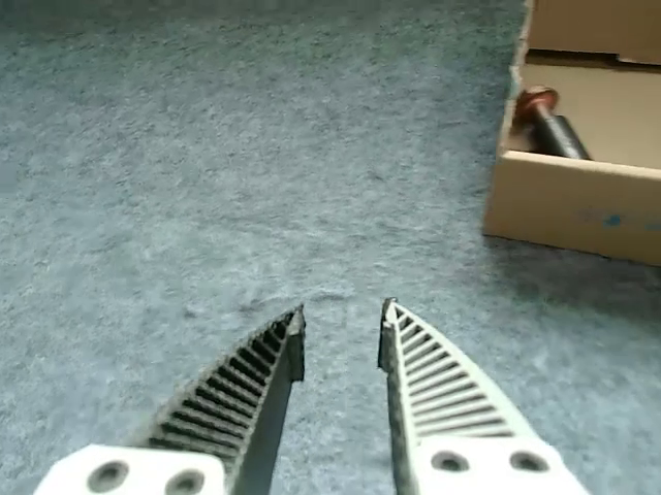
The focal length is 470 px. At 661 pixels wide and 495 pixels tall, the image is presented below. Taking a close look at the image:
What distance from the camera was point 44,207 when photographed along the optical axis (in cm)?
26.6

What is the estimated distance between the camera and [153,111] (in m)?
0.301

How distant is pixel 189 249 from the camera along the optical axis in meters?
0.233

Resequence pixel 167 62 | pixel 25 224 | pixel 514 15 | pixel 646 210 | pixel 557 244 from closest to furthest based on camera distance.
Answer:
pixel 646 210
pixel 557 244
pixel 25 224
pixel 514 15
pixel 167 62

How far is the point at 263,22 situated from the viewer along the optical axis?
1.117 feet

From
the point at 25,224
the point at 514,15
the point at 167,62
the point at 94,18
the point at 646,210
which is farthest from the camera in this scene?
the point at 94,18

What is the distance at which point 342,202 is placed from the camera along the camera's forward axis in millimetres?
235

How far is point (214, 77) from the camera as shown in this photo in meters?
0.312

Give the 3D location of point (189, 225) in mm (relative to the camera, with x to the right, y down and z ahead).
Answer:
(-73, -12, 242)

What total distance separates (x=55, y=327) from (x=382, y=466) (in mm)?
162

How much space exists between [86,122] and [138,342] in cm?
17.4

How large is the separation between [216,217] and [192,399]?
0.160 m

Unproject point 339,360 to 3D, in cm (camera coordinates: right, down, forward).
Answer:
(0.4, 4.6, 19.0)

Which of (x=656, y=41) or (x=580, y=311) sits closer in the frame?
(x=580, y=311)

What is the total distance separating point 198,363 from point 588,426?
0.150m

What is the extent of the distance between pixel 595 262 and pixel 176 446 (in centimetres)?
18.2

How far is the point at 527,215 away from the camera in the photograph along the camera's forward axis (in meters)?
0.191

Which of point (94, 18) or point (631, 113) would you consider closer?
point (631, 113)

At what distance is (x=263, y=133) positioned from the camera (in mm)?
273

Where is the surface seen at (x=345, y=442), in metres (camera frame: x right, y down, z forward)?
(0.006, 0.072, 0.172)

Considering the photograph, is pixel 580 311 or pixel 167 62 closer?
pixel 580 311

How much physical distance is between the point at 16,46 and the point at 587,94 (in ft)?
1.383

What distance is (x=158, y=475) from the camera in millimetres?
71
